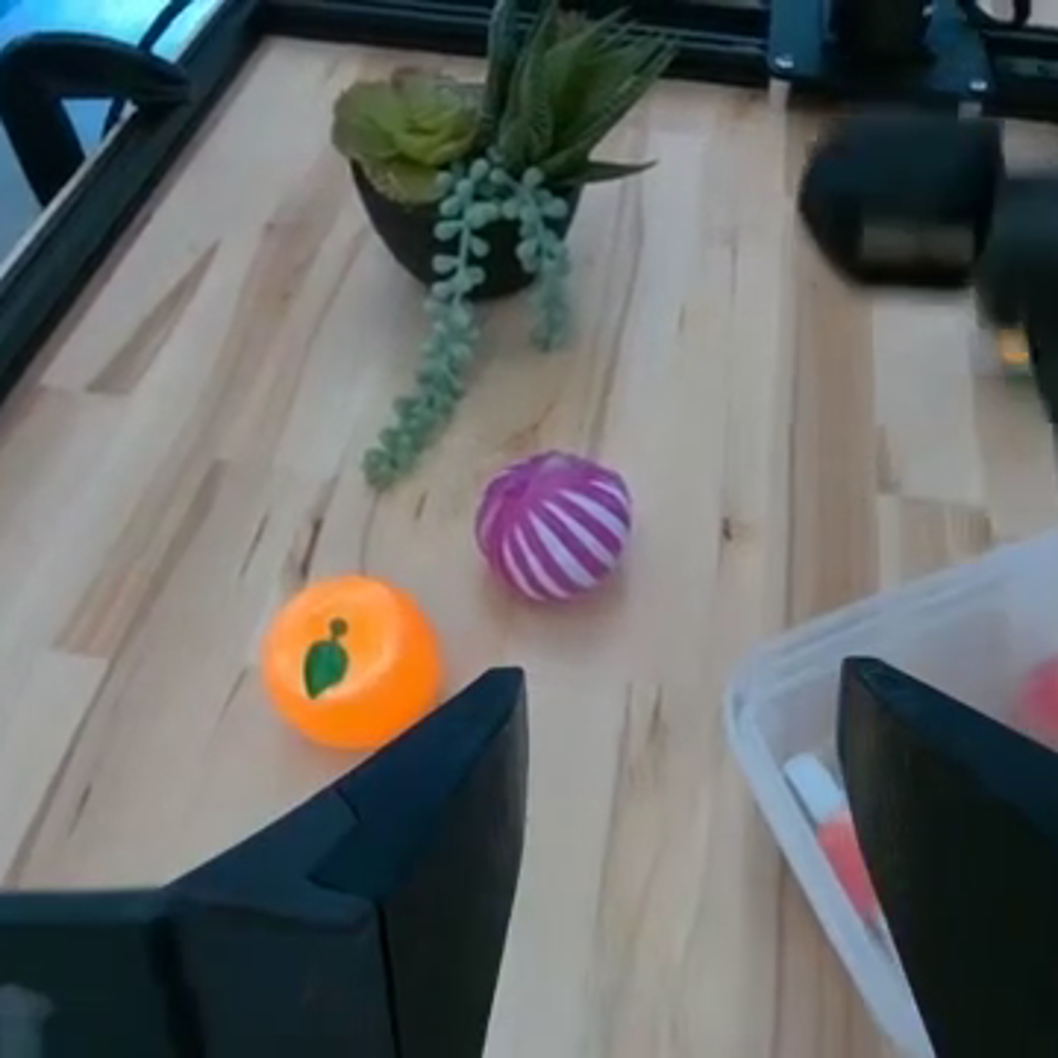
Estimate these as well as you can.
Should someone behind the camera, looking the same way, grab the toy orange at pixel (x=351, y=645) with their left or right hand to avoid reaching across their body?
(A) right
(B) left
(B) left
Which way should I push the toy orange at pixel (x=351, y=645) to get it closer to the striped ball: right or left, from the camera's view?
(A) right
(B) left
(A) right
